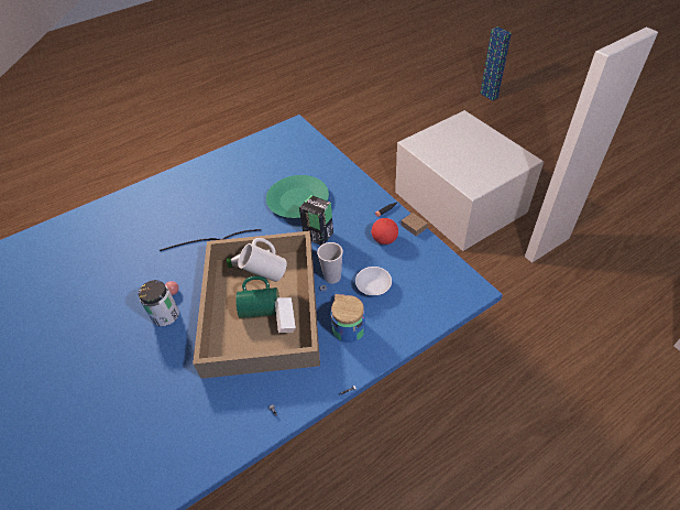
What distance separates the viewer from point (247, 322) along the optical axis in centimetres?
136.2

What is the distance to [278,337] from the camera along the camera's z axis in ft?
4.346

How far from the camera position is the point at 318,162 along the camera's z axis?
179.4 cm

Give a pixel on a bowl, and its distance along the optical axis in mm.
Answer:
[373,281], 1428 mm

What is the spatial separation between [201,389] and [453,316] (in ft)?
2.207

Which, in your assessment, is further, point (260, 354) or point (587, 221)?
point (587, 221)

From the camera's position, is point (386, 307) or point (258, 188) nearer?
point (386, 307)

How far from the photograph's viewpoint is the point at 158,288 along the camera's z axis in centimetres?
130.7

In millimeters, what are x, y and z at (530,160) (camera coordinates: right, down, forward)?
(943, -467, 2492)

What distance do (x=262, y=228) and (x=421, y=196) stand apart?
4.294 feet

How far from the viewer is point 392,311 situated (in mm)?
1364

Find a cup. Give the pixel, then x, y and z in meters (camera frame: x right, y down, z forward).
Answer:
(332,267), at (-0.020, 0.033, 1.369)

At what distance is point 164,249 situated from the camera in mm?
1552

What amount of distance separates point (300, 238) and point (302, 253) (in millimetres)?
59

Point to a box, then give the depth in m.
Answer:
(414, 224), 1.538 m

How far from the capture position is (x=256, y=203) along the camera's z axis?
167.2cm

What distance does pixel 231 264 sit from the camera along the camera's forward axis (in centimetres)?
146.3

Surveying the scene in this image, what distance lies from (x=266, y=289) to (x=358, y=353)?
0.970 ft

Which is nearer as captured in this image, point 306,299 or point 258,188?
point 306,299

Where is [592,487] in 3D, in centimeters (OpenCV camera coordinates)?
(91.9, 84.5, 183.3)
